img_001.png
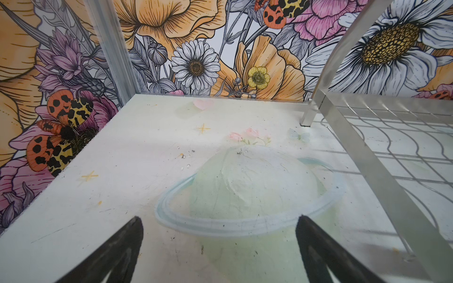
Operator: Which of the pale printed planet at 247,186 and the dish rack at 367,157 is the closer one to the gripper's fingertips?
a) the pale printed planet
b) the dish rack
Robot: a)
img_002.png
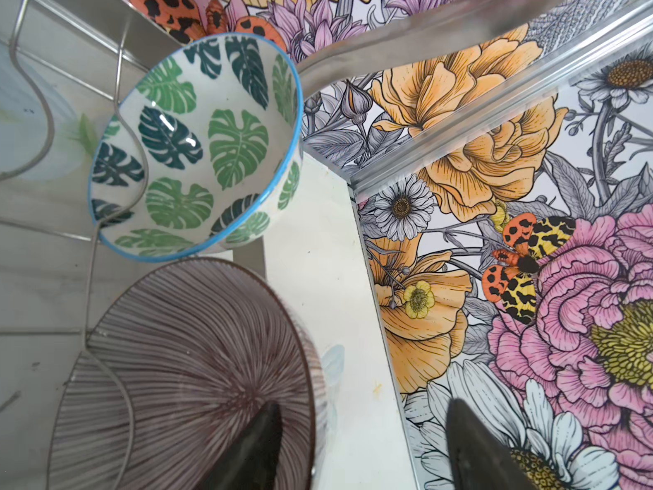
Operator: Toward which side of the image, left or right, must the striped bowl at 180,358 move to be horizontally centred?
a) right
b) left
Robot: a)
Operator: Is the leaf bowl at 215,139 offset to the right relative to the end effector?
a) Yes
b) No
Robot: b)
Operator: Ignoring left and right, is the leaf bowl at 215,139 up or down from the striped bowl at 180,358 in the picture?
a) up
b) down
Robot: a)
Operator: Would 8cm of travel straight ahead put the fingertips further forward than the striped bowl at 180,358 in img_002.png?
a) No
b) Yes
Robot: b)
